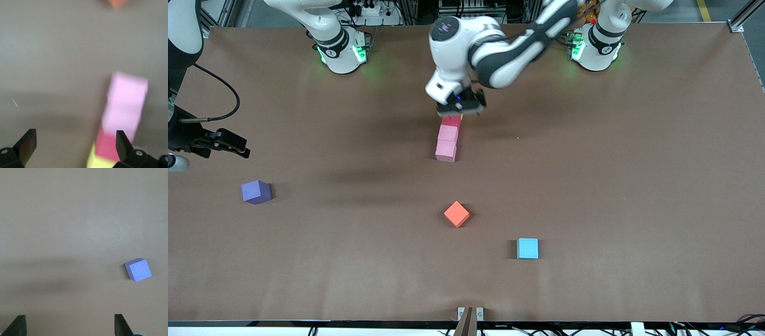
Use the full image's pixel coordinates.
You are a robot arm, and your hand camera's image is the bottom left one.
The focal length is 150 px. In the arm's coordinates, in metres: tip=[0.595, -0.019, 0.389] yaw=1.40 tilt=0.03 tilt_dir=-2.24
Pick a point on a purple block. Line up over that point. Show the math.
Purple block: at (138, 270)
Spot straight below the gripper: (80, 267)
Error right in the picture ~ 0.192 m
Error up in the picture ~ -0.003 m
Picture right, in the arm's axes = (cos(yaw), sin(yaw)) = (cos(1.40), sin(1.40)) = (0.170, 0.985)
Picture up, in the arm's axes = (-sin(yaw), cos(yaw)) = (-0.985, 0.170)
Move = error right * picture right + error up * picture up = 0.192 * (0.170, 0.985) + (-0.003) * (-0.985, 0.170) = (0.036, 0.189) m
New position = tip + move = (0.595, -0.019) + (0.036, 0.189) = (0.631, 0.170) m
Length of the move = sqrt(0.036**2 + 0.189**2) = 0.192 m
Lined up to begin with (within 0.02 m)? 0.192 >= 0.02, so no
